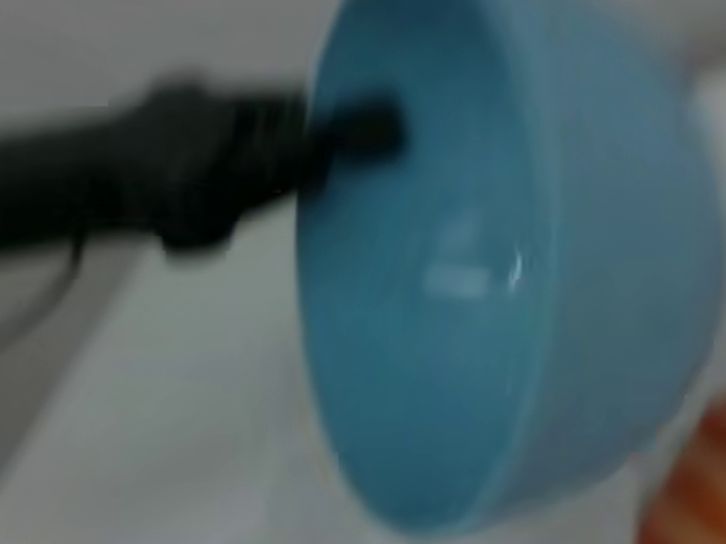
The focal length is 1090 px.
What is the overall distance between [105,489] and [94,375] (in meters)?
0.146

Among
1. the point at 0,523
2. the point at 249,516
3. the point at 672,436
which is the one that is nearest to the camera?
the point at 672,436

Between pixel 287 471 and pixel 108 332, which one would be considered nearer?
pixel 287 471

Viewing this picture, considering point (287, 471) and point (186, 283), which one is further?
point (186, 283)

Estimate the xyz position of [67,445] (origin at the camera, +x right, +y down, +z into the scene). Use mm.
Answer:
(-204, 120, 750)

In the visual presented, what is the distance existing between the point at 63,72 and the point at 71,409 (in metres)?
0.239

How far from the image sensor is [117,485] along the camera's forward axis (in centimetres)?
65.6

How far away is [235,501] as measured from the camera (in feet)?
1.814

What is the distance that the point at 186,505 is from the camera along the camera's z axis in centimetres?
58.7

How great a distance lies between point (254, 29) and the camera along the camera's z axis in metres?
0.627

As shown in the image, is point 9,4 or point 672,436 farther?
point 9,4

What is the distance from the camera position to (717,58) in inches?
20.99

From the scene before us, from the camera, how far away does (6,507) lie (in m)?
0.759

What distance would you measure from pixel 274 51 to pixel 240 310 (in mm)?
164

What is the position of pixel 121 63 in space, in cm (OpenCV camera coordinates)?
(-15.3, -13.2, 69.6)

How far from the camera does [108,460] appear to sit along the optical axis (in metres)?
0.690

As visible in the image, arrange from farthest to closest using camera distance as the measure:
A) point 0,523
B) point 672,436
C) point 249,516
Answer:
point 0,523, point 249,516, point 672,436

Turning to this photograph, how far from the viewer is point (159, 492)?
0.616 m

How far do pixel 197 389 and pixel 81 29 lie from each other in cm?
23.4

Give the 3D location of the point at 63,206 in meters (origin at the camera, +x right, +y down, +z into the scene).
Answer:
(-0.096, -0.021, 0.349)

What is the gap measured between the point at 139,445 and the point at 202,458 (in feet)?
0.265

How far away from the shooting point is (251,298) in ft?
2.276

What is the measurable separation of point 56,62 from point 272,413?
0.964 ft
